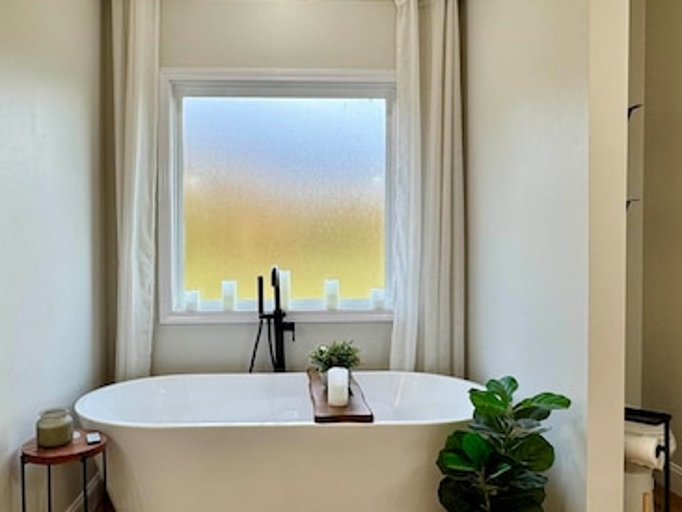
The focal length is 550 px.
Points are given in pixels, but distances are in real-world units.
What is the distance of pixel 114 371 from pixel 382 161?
185 centimetres

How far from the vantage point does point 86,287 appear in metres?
2.63

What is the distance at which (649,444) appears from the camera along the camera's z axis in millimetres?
2026

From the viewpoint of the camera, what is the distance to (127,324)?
274cm

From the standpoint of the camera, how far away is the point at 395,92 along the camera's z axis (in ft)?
10.0

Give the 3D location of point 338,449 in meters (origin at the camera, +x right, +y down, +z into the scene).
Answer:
(-0.01, 0.74, 2.09)

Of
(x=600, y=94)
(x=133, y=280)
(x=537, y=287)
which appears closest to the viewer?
(x=600, y=94)

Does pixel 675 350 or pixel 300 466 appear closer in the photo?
pixel 300 466

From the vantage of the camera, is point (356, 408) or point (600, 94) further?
point (356, 408)

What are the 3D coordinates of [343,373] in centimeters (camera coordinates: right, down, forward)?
(1, 50, 233)

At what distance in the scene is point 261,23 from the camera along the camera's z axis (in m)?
2.96

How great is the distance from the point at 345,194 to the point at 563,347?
1529 millimetres

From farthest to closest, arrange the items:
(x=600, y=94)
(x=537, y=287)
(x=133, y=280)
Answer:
(x=133, y=280), (x=537, y=287), (x=600, y=94)

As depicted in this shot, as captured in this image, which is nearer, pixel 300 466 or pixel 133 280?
pixel 300 466

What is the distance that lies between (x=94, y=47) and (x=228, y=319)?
1.55 meters

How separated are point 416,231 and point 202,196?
1.19m

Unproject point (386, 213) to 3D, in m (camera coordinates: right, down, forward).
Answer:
(0.25, -0.24, 3.13)

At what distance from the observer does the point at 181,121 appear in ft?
9.87

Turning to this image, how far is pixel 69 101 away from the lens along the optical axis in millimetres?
2424

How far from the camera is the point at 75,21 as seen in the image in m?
2.48

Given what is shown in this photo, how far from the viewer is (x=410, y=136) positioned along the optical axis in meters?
2.92

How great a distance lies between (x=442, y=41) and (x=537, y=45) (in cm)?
81

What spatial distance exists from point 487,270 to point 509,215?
36cm
